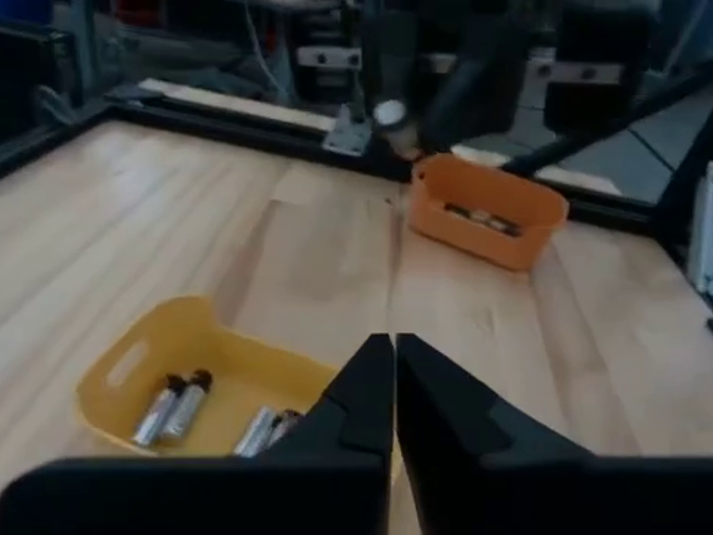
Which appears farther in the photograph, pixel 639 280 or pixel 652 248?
pixel 652 248

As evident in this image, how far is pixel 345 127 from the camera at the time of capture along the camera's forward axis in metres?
0.68

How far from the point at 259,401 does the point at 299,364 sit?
3.6 centimetres

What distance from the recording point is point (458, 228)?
0.49m

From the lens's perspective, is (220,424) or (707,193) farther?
(707,193)

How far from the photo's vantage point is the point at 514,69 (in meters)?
0.23

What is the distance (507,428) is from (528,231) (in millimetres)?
431

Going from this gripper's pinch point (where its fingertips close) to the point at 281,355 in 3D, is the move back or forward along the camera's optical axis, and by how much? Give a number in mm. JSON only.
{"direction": "forward", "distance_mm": 187}

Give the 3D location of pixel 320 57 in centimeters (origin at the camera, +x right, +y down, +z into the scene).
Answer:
(-2.1, -12.3, 28.0)

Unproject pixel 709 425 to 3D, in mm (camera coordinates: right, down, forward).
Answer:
(263, 118, 360)

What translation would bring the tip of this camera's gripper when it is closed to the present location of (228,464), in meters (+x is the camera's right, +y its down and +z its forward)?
(-0.017, -0.006, -0.075)

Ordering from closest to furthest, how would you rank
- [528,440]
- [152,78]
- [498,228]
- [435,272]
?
1. [528,440]
2. [435,272]
3. [498,228]
4. [152,78]

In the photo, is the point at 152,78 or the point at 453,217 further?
the point at 152,78

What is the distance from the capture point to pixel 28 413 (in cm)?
26.7

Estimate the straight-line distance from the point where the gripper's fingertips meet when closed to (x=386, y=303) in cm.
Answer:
30.1

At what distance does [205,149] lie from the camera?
0.60 m

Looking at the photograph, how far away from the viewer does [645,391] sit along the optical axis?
380 millimetres

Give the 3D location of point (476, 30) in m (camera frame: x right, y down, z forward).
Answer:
(0.056, -0.112, 0.228)

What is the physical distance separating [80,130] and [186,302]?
0.40m

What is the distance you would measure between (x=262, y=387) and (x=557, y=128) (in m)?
0.23

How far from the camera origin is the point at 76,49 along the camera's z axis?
2.18 meters

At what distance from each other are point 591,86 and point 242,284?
0.28 m

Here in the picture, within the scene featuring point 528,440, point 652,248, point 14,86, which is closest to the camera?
point 528,440

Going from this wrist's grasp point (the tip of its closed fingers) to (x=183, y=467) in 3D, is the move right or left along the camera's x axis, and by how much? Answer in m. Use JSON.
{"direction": "left", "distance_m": 0.020}

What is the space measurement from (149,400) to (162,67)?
3.54 meters

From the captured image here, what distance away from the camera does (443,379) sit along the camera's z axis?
80 millimetres

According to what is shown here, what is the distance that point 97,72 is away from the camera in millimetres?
3007
